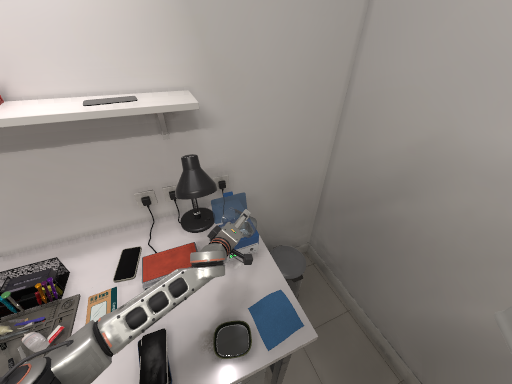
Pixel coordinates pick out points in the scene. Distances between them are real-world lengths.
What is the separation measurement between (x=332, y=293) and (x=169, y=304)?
1.44 metres

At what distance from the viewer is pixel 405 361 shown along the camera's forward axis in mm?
1140

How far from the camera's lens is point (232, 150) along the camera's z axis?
102.8cm

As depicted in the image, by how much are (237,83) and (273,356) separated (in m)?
0.97

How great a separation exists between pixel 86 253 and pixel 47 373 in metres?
0.70

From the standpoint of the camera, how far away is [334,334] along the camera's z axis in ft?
4.37

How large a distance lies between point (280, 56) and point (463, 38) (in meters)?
0.59

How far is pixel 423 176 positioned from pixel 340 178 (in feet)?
1.53

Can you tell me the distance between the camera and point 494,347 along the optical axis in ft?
2.49

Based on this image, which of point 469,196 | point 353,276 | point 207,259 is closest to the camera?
point 207,259

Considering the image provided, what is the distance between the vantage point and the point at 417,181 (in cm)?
87.6

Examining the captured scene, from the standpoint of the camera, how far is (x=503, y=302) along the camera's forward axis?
70.8cm

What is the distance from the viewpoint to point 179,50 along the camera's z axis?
0.73 meters

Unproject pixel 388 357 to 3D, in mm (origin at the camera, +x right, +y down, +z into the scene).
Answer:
(775, 967, 1230)

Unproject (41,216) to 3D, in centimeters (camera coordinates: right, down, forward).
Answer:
(-86.7, 9.9, 85.0)

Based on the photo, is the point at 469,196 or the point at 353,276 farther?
the point at 353,276

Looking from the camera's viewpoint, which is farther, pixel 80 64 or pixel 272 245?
pixel 272 245

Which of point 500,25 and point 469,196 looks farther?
point 469,196

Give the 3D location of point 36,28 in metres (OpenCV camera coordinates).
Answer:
(-0.606, -0.451, 0.581)

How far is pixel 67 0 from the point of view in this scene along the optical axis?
575 mm

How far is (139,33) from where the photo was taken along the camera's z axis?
0.67 meters

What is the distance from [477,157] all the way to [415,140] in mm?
203

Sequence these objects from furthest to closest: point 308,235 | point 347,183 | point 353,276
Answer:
point 308,235
point 353,276
point 347,183
